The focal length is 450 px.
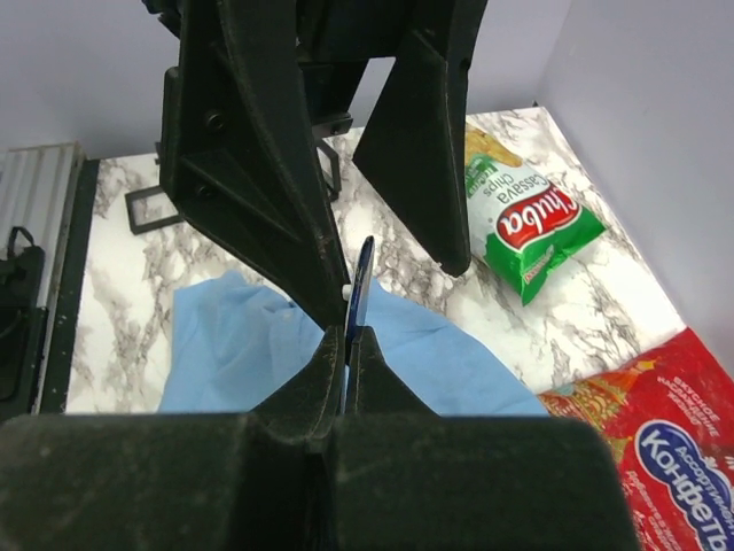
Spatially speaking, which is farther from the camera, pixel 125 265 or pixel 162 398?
pixel 125 265

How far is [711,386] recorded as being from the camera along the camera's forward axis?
45.8cm

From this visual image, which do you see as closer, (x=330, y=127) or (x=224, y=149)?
(x=224, y=149)

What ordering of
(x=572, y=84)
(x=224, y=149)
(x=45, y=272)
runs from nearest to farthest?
(x=224, y=149) < (x=45, y=272) < (x=572, y=84)

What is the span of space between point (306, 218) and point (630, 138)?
23.77 inches

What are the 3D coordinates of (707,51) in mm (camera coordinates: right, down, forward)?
(350, -235, 462)

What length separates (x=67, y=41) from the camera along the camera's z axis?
0.551 meters

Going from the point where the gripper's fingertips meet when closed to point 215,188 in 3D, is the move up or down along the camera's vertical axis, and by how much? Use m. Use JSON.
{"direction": "up", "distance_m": 0.051}

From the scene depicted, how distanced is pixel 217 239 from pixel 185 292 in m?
0.412

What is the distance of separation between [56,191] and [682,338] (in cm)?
82.3

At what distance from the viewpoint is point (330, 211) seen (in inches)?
5.46

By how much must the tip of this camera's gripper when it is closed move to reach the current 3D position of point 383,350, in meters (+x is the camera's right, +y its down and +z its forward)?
(0.017, 0.040, 0.222)

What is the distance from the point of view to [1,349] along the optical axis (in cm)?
48.8

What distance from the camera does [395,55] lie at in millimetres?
176

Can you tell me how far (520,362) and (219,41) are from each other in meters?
0.470

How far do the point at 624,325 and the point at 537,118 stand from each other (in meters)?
0.375

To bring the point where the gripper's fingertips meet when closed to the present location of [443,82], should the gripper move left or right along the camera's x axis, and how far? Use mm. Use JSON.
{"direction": "right", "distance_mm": 33}

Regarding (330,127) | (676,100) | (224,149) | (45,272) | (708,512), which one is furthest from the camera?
(45,272)

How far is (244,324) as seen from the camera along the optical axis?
42.1 centimetres

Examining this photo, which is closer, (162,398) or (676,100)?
(162,398)

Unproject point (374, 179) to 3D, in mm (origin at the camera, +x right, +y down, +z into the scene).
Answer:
(2, -45, 207)

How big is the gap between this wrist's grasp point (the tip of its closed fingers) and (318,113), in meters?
0.096

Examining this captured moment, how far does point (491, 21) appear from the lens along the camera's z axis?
649mm

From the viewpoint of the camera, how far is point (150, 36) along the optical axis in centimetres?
56.6

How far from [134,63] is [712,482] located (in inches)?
31.60

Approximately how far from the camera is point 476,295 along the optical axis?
55.2 cm

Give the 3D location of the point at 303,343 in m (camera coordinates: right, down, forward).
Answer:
(-0.052, 0.051, 0.348)
